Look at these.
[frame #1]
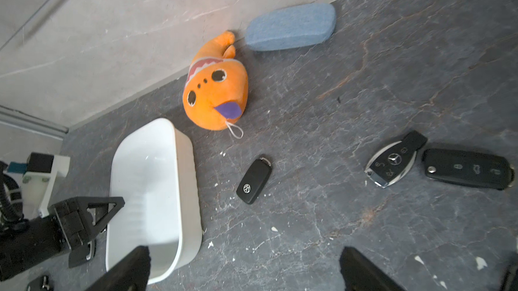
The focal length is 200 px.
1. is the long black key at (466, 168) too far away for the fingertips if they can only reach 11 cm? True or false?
true
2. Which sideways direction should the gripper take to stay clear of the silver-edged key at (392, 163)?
left
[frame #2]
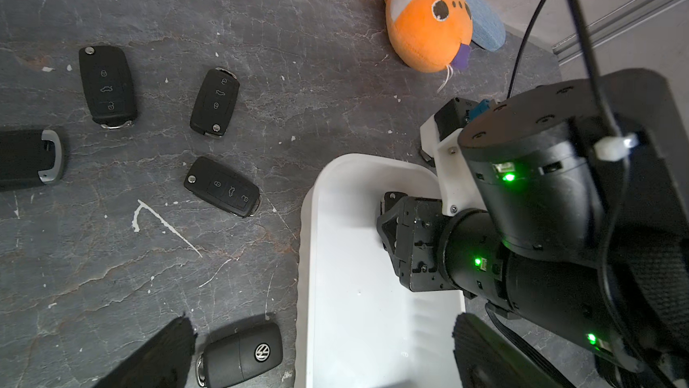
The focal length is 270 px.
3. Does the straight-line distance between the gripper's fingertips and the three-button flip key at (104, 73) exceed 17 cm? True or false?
true
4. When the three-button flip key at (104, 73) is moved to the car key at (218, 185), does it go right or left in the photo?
right
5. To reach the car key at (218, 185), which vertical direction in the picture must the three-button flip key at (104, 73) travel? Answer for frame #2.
down
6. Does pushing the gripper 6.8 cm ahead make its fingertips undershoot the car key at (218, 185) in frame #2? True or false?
true
